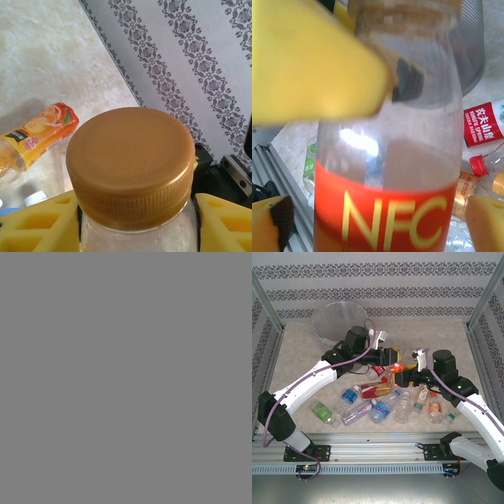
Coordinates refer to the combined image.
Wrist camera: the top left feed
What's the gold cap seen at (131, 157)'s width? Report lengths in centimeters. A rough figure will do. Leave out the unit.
4

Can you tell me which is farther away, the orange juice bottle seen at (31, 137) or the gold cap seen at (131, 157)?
orange juice bottle

